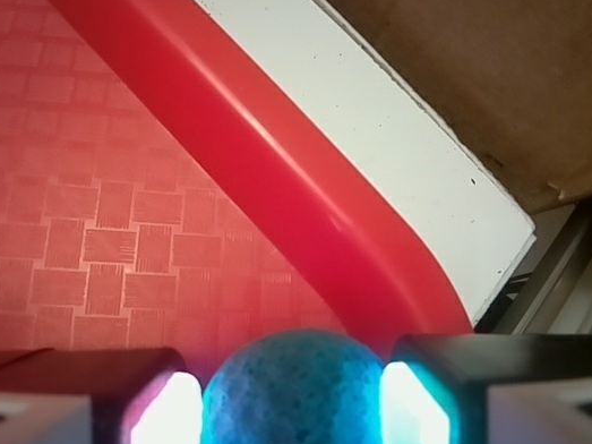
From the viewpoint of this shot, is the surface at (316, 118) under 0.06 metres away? no
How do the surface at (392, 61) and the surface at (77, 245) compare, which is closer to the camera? Closer: the surface at (77, 245)
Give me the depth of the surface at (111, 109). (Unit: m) 0.077 metres, roughly.
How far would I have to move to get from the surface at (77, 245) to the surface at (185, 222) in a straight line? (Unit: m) roughly 0.021 metres
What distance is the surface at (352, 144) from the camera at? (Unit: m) The surface at (352, 144) sits about 0.098 metres away.
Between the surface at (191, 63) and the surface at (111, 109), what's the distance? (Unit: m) The distance is about 0.022 metres.
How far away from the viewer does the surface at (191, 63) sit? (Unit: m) The camera is 0.068 metres from the surface at (191, 63).
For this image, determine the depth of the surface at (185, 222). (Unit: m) Its depth is about 0.074 metres.
